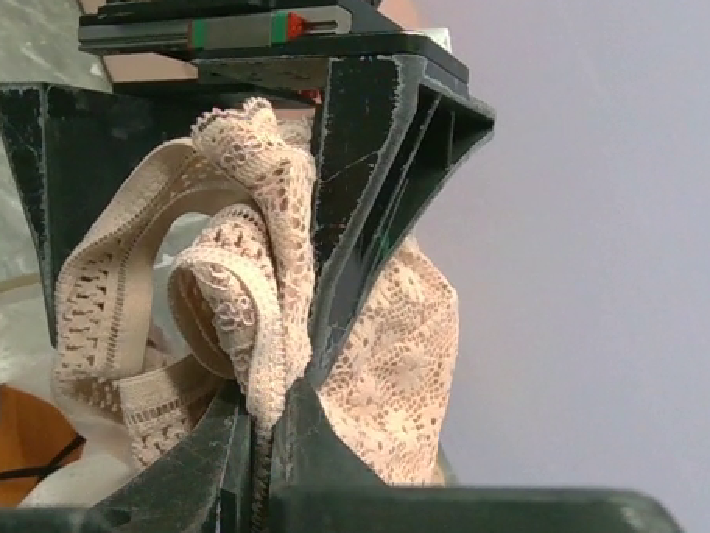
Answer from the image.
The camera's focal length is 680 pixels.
I want to know how far the spot at pixel x=204, y=17 is from the camera.
[a] 10.6 centimeters
[b] 26.8 centimeters
[c] 16.9 centimeters

c

Distance of the spot at pixel x=701, y=148 from the lens?
[a] 63.3 centimeters
[b] 30.0 centimeters

a

Which is at less depth: the spot at pixel x=575, y=251 or the spot at pixel x=122, y=307?
[a] the spot at pixel x=575, y=251
[b] the spot at pixel x=122, y=307

b

Judge whether the spot at pixel x=363, y=69 lies more than 7 centimeters away from the camera.
[a] No
[b] Yes

b

What's the as-the-crow-flies distance from the spot at pixel x=21, y=75 to the spot at pixel x=363, y=69?
[a] 78.6 centimeters
[b] 44.2 centimeters

b

